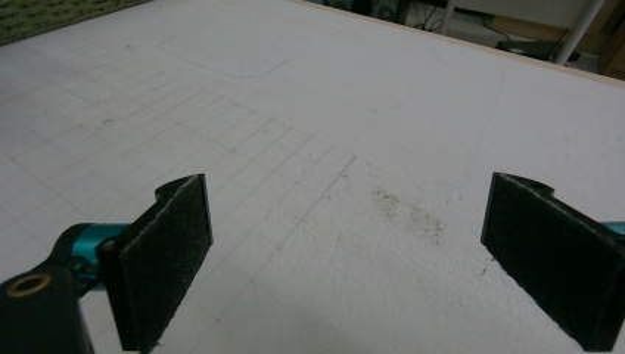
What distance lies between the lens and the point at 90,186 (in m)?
0.207

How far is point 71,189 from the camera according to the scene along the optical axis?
204 mm

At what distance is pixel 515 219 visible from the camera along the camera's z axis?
83mm

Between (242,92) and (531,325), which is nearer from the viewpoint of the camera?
(531,325)

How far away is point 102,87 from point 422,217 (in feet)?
0.973

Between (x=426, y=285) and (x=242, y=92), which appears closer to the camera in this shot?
(x=426, y=285)

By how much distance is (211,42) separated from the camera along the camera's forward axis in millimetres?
371

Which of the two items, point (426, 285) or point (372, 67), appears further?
point (372, 67)

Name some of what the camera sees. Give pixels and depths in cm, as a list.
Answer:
- green basket (44,15): 36.6 cm

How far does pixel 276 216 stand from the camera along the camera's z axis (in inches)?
7.69

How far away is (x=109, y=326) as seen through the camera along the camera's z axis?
0.481 feet

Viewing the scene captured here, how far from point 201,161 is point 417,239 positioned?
0.153 meters

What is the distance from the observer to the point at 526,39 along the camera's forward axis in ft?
6.578

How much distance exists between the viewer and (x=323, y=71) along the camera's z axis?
32.9cm

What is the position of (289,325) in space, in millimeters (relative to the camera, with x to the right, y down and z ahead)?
(-11, 70, 150)

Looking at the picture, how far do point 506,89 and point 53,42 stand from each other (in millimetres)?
489

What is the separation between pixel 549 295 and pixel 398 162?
166 mm

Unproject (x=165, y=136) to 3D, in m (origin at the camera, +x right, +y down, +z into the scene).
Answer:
(-0.112, -0.031, 0.245)
